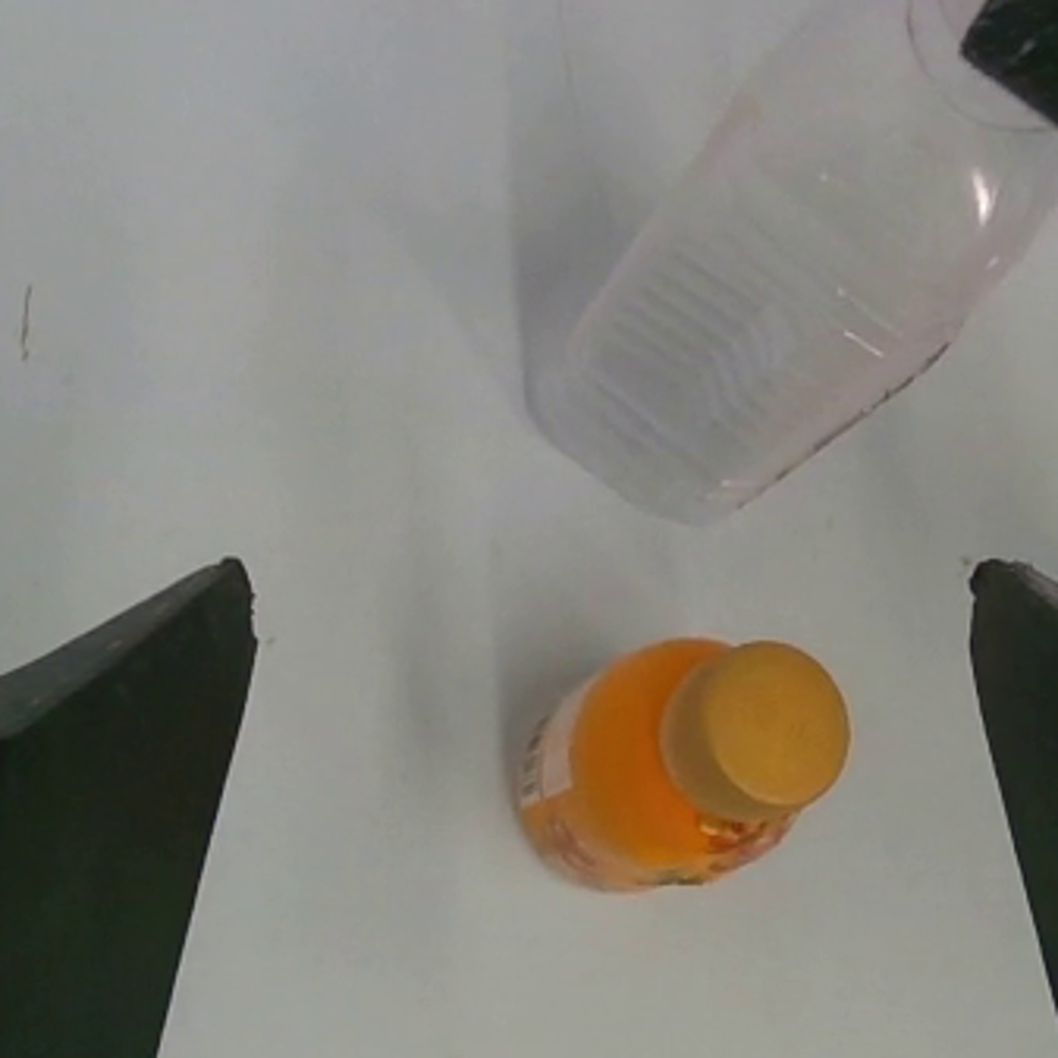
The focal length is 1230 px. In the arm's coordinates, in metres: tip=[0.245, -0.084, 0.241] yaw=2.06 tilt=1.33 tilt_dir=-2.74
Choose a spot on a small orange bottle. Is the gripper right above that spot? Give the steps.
Small orange bottle: at (685, 758)
Spot straight below the gripper: (333, 823)
Error right in the picture ~ 0.066 m
Error up in the picture ~ 0.005 m
Picture right, in the arm's axes = (cos(yaw), sin(yaw)) = (cos(2.06), sin(2.06)) = (-0.470, 0.883)
Picture up, in the arm's axes = (-sin(yaw), cos(yaw)) = (-0.883, -0.470)
Move = error right * picture right + error up * picture up = 0.066 * (-0.470, 0.883) + 0.005 * (-0.883, -0.470) = (-0.035, 0.056) m
Target = tip + move = (0.245, -0.084) + (-0.035, 0.056) = (0.210, -0.028) m
Length of the move = sqrt((-0.035)**2 + 0.056**2) = 0.066 m
Lined up (within 0.02 m)? 0.066 >= 0.02, so no
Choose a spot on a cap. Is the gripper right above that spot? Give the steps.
Cap: at (755, 726)
Spot straight below the gripper: (333, 823)
Error right in the picture ~ 0.078 m
Error up in the picture ~ 0.011 m
Picture right, in the arm's axes = (cos(yaw), sin(yaw)) = (cos(2.06), sin(2.06)) = (-0.470, 0.883)
Picture up, in the arm's axes = (-sin(yaw), cos(yaw)) = (-0.883, -0.470)
Move = error right * picture right + error up * picture up = 0.078 * (-0.470, 0.883) + 0.011 * (-0.883, -0.470) = (-0.046, 0.064) m
Target = tip + move = (0.245, -0.084) + (-0.046, 0.064) = (0.199, -0.020) m
Length of the move = sqrt((-0.046)**2 + 0.064**2) = 0.079 m
Lined up (within 0.02 m)? 0.079 >= 0.02, so no
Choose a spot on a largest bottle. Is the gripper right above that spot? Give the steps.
Largest bottle: at (868, 189)
Spot straight below the gripper: (333, 823)
Error right in the picture ~ 0.084 m
Error up in the picture ~ 0.121 m
Picture right, in the arm's axes = (cos(yaw), sin(yaw)) = (cos(2.06), sin(2.06)) = (-0.470, 0.883)
Picture up, in the arm's axes = (-sin(yaw), cos(yaw)) = (-0.883, -0.470)
Move = error right * picture right + error up * picture up = 0.084 * (-0.470, 0.883) + 0.121 * (-0.883, -0.470) = (-0.146, 0.017) m
Target = tip + move = (0.245, -0.084) + (-0.146, 0.017) = (0.099, -0.067) m
Length of the move = sqrt((-0.146)**2 + 0.017**2) = 0.147 m
Lined up (within 0.02 m)? 0.147 >= 0.02, so no
